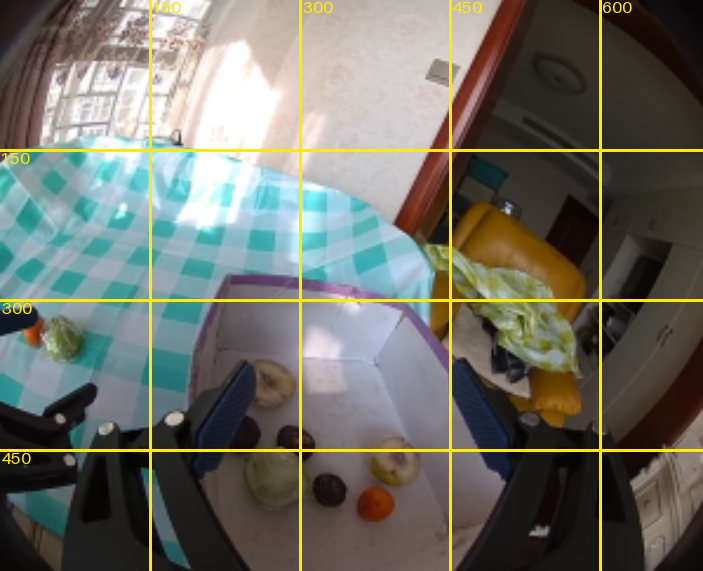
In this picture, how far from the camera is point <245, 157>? 105 centimeters
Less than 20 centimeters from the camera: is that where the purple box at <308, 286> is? No
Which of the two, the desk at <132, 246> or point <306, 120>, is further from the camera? Point <306, 120>
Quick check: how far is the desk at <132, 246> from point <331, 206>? 45 centimeters
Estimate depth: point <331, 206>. 62 centimeters
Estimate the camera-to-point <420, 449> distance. 29 centimeters
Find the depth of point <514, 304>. 96 centimeters
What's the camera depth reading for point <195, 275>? 41 centimeters
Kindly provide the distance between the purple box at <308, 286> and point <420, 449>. 25 centimeters
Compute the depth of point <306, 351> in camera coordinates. 37 centimeters
